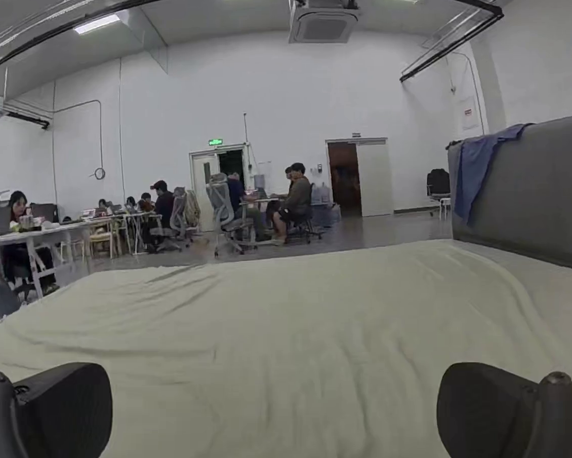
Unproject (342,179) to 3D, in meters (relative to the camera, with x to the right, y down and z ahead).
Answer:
(1.492, -1.308, 7.437)

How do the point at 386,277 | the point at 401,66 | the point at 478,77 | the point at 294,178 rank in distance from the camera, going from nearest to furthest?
the point at 386,277, the point at 294,178, the point at 478,77, the point at 401,66

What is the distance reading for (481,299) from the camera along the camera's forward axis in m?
0.64

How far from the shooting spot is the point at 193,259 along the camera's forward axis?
412.9cm

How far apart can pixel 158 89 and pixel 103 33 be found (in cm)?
225.9

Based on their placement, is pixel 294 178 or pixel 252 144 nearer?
pixel 294 178

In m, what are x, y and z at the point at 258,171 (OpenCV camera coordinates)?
(-0.695, -1.458, 7.190)

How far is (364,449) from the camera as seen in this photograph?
284 millimetres

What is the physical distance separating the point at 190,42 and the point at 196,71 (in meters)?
0.99

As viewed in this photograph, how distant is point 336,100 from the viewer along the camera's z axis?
7.11 m

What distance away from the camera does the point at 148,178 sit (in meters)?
7.02

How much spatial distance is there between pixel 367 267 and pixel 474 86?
8.13 meters

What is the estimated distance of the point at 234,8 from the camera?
551.7cm

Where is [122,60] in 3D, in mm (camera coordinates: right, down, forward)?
(-4737, -4941, 6570)

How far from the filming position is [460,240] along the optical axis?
136.0 centimetres

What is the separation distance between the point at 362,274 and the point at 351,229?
15.944 feet

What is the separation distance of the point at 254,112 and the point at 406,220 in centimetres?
461.9

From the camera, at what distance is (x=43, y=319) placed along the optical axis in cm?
68.8

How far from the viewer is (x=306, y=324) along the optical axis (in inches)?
26.41

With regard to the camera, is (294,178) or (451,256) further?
(294,178)

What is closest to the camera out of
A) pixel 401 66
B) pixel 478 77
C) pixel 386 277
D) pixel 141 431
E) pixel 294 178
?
pixel 141 431

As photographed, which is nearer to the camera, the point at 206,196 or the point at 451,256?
the point at 451,256

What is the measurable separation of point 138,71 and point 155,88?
0.85m
